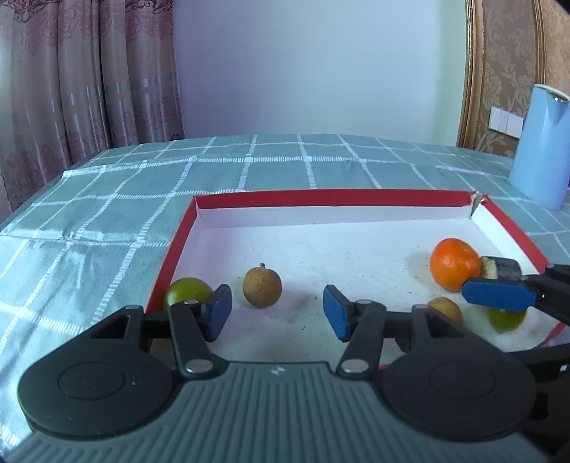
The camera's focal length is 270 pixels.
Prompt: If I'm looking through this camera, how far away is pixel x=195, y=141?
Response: About 0.532m

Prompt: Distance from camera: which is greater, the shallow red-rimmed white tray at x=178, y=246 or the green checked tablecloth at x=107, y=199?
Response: The green checked tablecloth

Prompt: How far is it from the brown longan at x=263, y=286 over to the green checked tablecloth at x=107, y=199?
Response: About 0.278m

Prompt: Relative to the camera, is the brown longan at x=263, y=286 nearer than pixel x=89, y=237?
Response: Yes

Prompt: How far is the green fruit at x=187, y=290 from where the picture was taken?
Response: About 0.144m

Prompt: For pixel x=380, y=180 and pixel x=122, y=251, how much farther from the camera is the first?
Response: About 0.134m

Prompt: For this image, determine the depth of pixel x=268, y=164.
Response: About 0.395m

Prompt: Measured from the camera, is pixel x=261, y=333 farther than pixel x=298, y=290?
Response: No

